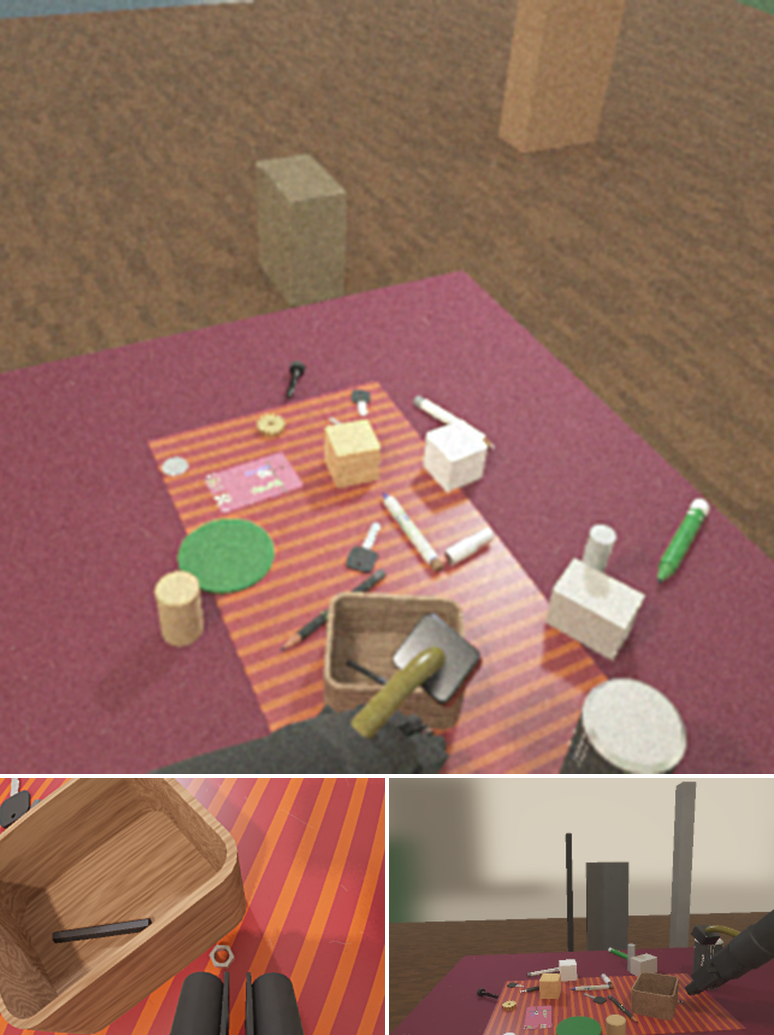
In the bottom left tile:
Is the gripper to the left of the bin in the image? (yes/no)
no
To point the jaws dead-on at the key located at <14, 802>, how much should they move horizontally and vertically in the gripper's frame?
6.3 in to the left and 2.3 in up
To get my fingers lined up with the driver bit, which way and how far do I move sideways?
2.6 in to the left
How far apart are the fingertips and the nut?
1.8 in
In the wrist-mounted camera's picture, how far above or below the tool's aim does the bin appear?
0.7 in up
